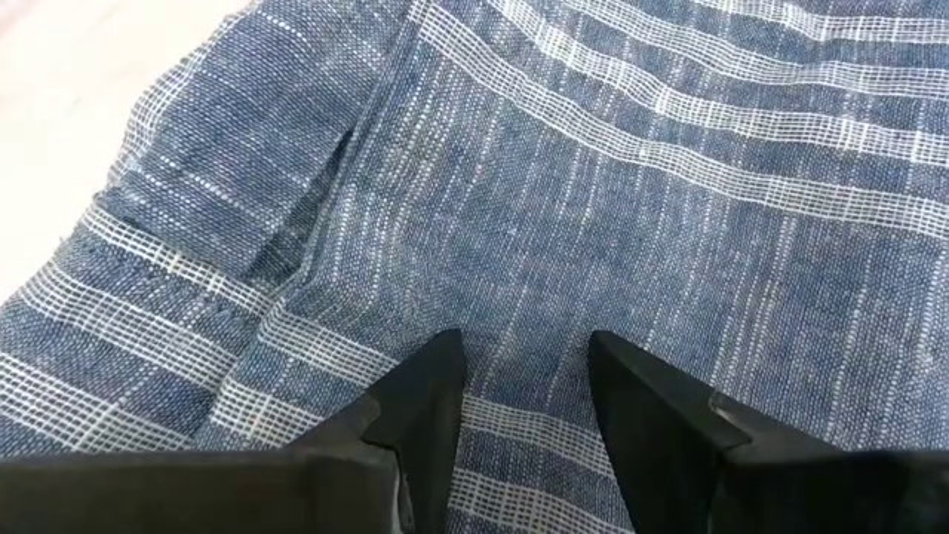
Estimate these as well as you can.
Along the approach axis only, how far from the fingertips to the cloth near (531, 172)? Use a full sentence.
For the fingertips to be even with the cloth, the arm must advance 25 mm.
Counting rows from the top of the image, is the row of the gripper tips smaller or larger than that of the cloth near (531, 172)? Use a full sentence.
The row number is larger for the gripper tips.
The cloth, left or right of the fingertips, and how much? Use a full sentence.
Laterally, the cloth lies away from the gripper tips by 3 mm right.
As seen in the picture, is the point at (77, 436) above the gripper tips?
No.
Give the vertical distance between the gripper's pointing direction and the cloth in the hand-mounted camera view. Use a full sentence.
The gripper-frame vertical offset from the gripper line to the cloth comes out to 38 mm up.
